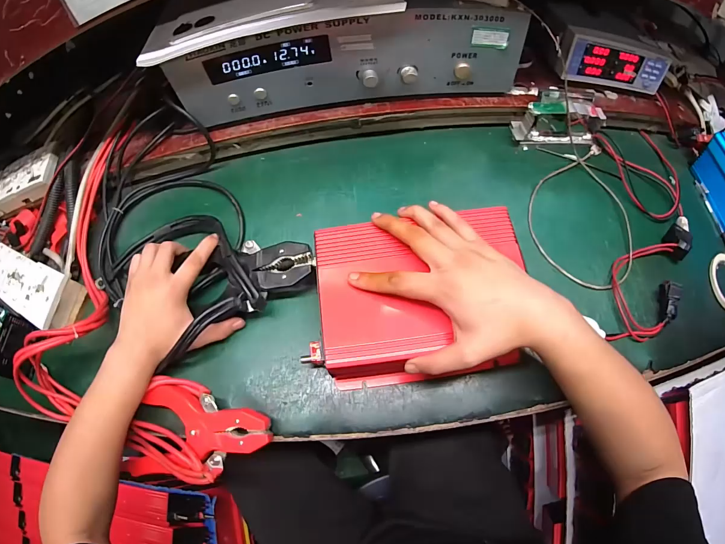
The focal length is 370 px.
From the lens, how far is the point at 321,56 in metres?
0.365

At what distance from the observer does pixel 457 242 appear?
0.329 m

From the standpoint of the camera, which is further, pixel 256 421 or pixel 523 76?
pixel 523 76

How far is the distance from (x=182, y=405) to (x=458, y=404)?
29.3cm

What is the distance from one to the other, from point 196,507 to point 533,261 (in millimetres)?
684

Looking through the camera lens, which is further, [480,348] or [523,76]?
[523,76]

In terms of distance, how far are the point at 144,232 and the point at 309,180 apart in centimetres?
25.2

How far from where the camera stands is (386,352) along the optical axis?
0.317 m

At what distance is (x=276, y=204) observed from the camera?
0.462 metres

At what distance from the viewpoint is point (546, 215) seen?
0.430 m

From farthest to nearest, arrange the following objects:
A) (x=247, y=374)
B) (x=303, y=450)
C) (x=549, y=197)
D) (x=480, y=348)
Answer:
1. (x=303, y=450)
2. (x=549, y=197)
3. (x=247, y=374)
4. (x=480, y=348)

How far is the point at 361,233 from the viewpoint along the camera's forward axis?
1.187ft

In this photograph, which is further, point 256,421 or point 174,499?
point 174,499

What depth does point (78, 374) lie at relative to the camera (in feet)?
1.300

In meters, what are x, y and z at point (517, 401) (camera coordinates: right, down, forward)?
(0.169, 0.137, 0.357)

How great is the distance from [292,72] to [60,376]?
517mm

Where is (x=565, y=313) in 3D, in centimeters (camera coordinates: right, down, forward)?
(16.8, 3.3, 27.2)

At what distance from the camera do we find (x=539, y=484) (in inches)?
27.00

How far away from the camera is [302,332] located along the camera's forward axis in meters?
0.399

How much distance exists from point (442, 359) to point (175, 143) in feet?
1.420

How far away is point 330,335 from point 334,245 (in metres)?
0.090

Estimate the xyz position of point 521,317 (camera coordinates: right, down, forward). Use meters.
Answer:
(0.128, 0.036, 0.277)

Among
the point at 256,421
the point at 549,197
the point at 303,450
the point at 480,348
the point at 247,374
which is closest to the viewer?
the point at 480,348
